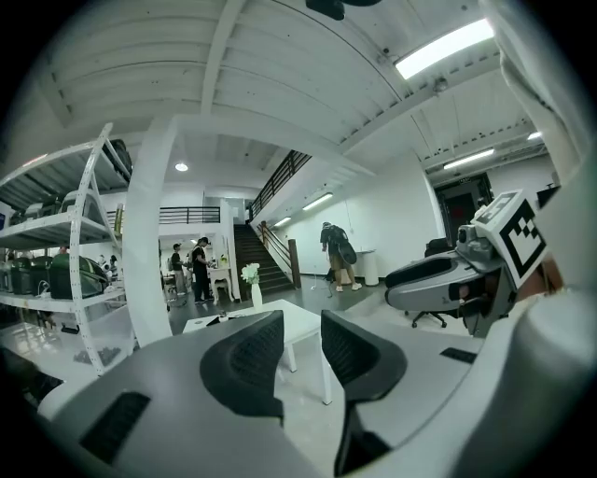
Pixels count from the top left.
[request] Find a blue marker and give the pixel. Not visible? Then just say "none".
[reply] none
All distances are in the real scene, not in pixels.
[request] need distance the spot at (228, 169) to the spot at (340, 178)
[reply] 16.5 ft
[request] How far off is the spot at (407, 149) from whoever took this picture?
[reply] 7.0 ft
